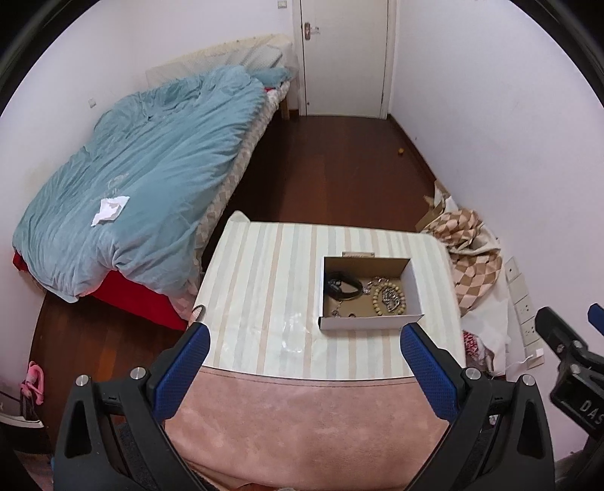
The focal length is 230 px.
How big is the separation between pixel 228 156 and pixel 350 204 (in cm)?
77.8

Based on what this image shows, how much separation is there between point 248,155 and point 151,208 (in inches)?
21.05

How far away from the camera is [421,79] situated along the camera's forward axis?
1165 millimetres

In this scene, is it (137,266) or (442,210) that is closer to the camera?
(137,266)

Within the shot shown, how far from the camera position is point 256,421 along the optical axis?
12.46 inches

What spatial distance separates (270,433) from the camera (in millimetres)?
304

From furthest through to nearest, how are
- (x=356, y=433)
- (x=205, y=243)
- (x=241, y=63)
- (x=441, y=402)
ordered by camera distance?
1. (x=241, y=63)
2. (x=205, y=243)
3. (x=356, y=433)
4. (x=441, y=402)

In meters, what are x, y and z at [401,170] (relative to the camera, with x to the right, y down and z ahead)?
(0.697, -0.612, 1.471)

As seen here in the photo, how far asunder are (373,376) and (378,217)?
98.7cm

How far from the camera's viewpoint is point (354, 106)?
6.573 feet

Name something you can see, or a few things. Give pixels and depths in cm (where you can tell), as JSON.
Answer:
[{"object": "striped table", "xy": [264, 287], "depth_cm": 47.1}, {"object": "pink cloth", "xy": [302, 423], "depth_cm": 31.4}, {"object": "white door", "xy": [344, 57]}, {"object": "black band", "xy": [342, 289]}, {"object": "open cardboard box", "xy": [370, 323], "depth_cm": 37.7}, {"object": "blue duvet", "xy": [144, 181], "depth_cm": 46.8}]

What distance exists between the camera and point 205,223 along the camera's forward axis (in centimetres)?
61.4

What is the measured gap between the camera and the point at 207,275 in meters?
0.49

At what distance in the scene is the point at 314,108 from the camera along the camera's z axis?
205.4cm

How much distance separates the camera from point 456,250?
0.78 meters

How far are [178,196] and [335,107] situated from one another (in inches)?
86.06

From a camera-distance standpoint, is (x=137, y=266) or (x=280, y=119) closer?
(x=137, y=266)

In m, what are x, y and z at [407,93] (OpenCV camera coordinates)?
(0.884, -1.392, 1.469)
